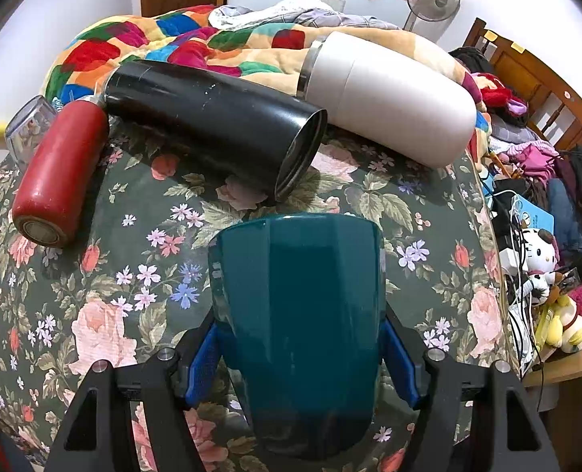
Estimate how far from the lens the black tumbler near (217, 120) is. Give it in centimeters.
roughly 12.0 centimeters
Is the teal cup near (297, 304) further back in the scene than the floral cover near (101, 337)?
no
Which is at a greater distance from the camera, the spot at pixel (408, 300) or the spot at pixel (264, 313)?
the spot at pixel (408, 300)
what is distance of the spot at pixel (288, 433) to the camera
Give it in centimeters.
roughly 7.5 centimeters
